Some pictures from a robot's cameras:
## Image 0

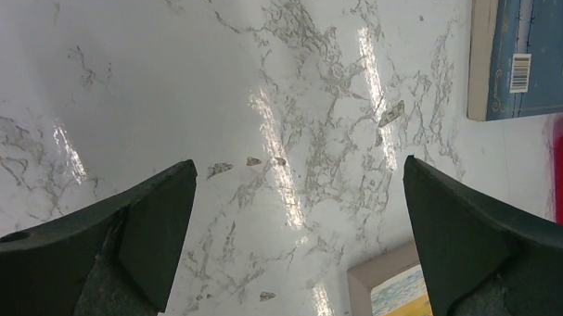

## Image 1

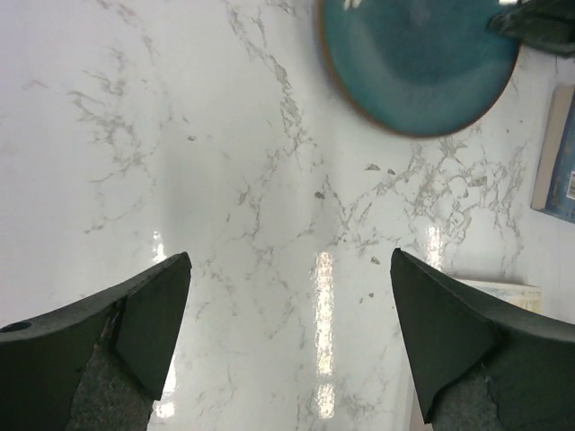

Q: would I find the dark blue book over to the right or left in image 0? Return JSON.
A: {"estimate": "right"}
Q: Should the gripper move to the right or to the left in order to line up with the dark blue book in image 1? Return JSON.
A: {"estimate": "right"}
